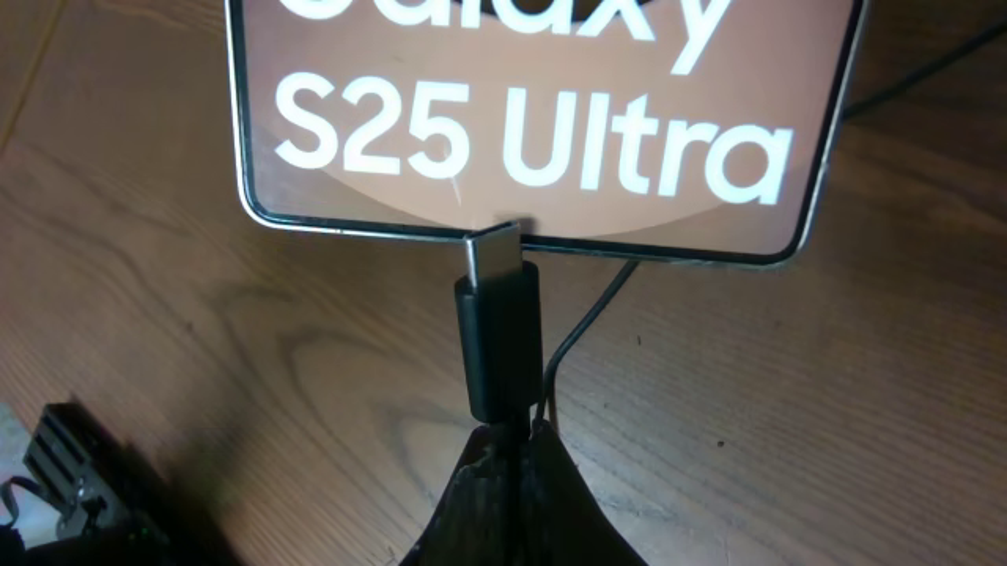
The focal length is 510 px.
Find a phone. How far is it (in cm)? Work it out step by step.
Position in the image: (620, 123)
Edge pixels: (235, 132), (834, 132)
Apparent span = 834 − 235 = 599 px
True span ≈ 7.6 cm
Distance = focal length × true span / apparent span = 510 × 7.6 / 599 = 6.5 cm
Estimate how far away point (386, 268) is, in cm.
35.8
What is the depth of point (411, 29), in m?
0.061
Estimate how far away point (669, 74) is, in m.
0.061
